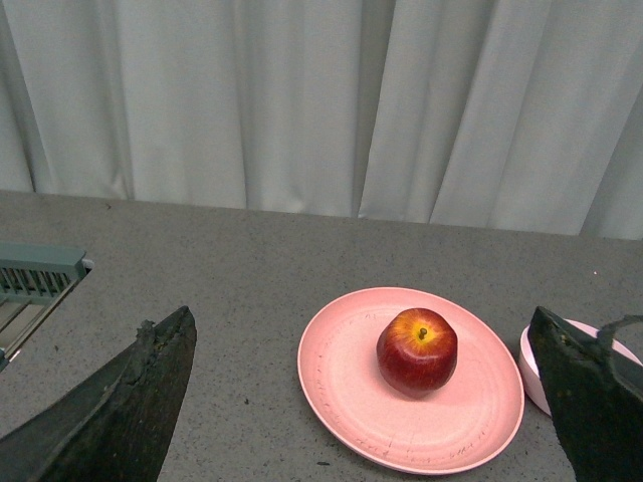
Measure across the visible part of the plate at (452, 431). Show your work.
Physical size ≈ 22.4 cm
Opposite edges: (301, 340), (520, 421)
Size in the image = √((520 − 301)² + (421 − 340)²) = 233 px
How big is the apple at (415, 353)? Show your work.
Physical size ≈ 8.2 cm
Opposite edges: (387, 382), (447, 322)
Size in the image = √((447 − 387)² + (382 − 322)²) = 85 px
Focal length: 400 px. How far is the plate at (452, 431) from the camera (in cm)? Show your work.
Distance = focal length × physical size / size in the image = 400 × 22.4 / 233 = 38.5 cm
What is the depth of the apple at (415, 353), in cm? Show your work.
Distance = focal length × physical size / size in the image = 400 × 8.2 / 85 = 38.6 cm
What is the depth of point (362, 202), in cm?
70.1
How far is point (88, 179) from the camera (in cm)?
72.2
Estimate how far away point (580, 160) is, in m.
0.628
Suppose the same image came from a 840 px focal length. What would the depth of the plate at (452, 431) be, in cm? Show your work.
Distance = focal length × physical size / size in the image = 840 × 22.4 / 233 = 80.8 cm
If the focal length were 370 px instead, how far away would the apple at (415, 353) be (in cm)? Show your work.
Distance = focal length × physical size / size in the image = 370 × 8.2 / 85 = 35.7 cm
